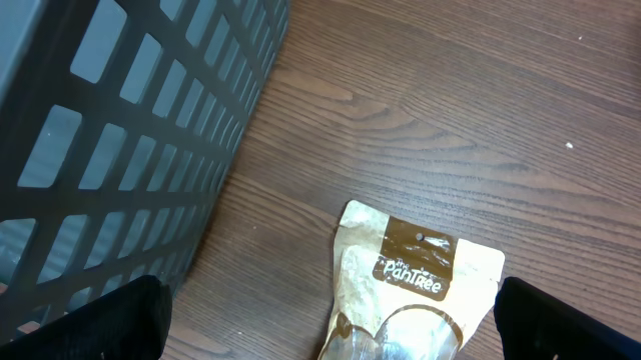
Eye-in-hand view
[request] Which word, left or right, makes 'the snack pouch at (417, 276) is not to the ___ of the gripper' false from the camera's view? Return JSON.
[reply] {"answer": "right"}
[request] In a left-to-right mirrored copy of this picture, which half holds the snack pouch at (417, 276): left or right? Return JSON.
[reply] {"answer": "left"}
